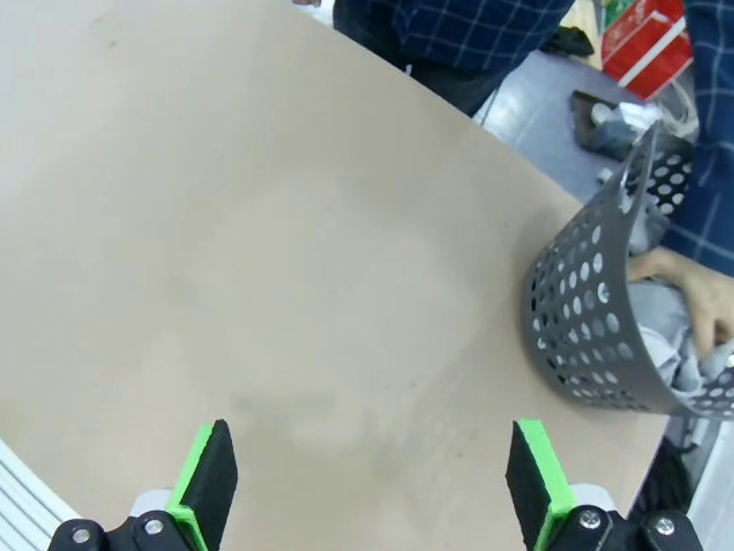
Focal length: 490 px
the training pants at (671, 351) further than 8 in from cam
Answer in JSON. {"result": true}
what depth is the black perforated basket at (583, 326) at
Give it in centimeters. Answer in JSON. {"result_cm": 36.6}
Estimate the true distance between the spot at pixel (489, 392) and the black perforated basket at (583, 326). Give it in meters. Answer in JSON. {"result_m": 0.140}
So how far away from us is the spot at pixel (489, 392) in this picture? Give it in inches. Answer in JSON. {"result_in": 18.5}
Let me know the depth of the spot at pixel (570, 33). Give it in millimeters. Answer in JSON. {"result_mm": 1770}
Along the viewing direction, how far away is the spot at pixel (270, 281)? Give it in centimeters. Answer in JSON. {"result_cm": 45.9}
